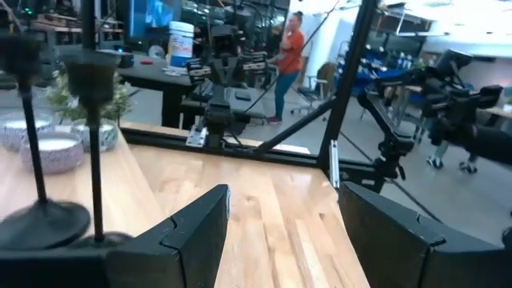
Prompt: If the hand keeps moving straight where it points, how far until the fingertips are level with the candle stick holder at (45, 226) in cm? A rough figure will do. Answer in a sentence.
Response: Ignoring sideways offset, the candle stick holder at (45, 226) is ahead of the fingertips along the gripper's pointing direction by 8 cm.

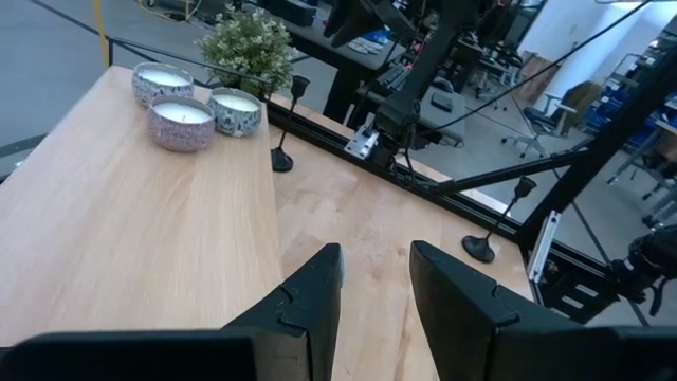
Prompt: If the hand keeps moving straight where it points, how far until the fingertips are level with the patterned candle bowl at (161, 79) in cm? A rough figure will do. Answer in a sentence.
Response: Ignoring sideways offset, the patterned candle bowl at (161, 79) is ahead of the fingertips along the gripper's pointing direction by 29 cm.

